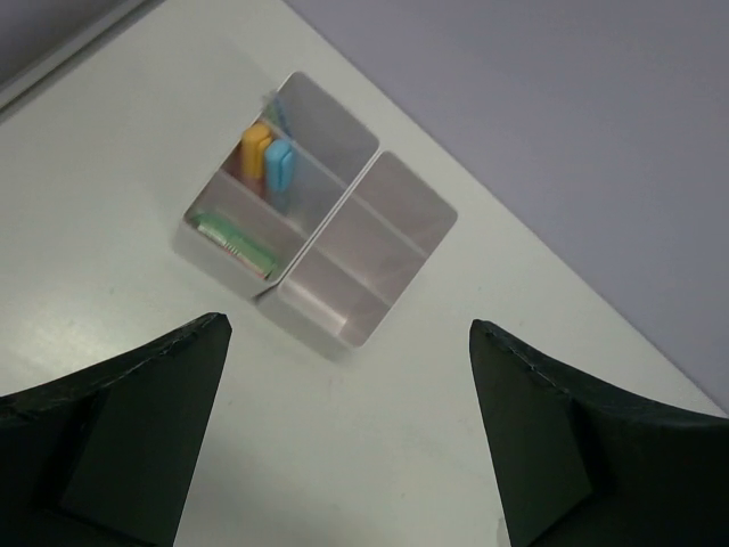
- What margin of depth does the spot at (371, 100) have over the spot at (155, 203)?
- Something like 15.7 centimeters.
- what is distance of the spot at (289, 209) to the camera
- It's roughly 44.4 centimeters from the lens.
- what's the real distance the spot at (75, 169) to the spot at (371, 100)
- Estimated: 34.4 centimeters.
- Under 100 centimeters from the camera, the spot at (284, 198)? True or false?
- True.
